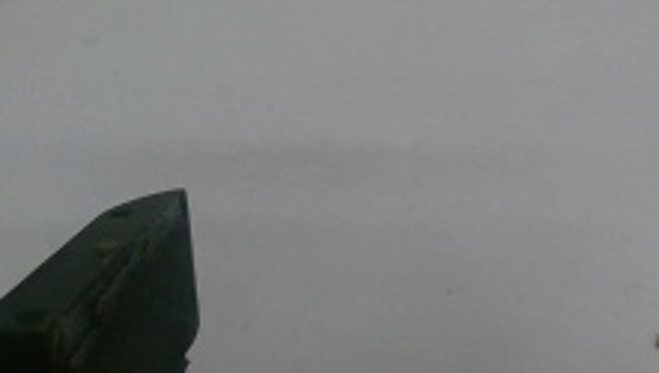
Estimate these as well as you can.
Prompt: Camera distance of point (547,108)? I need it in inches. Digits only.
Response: 7

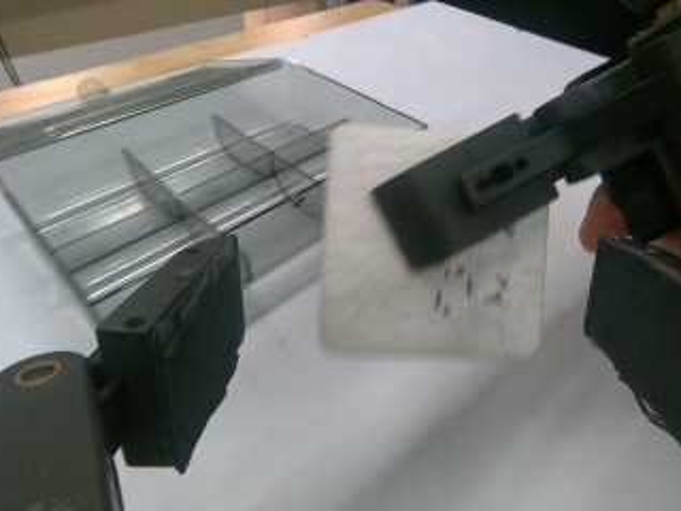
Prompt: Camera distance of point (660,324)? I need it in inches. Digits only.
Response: 3

